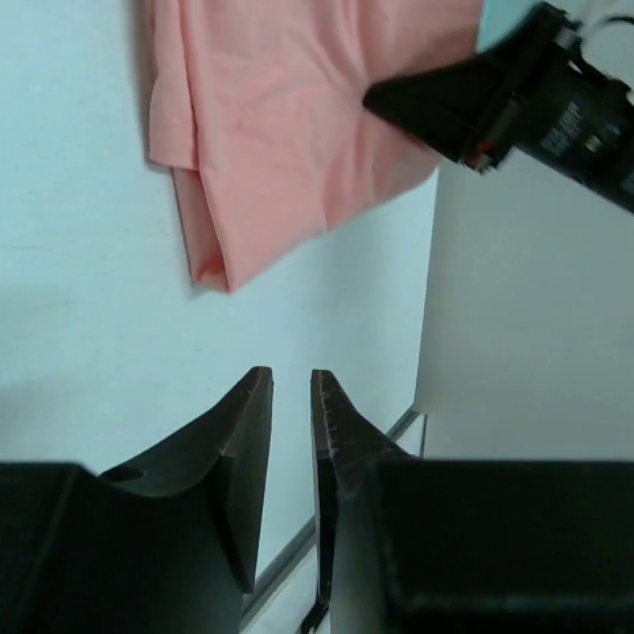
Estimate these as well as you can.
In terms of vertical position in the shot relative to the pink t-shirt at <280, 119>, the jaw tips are further down.
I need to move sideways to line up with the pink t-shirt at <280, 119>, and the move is 1.4 cm to the left.
